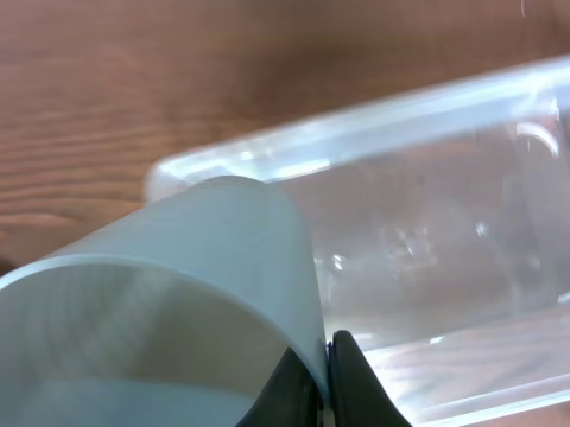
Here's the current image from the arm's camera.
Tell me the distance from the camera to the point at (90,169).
33.2 cm
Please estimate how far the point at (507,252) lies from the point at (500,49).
16.7 cm
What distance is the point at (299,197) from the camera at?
31.5 cm
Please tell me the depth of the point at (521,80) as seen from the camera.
30.0 cm
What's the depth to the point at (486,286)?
30.2 cm
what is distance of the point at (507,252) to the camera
30.1 cm
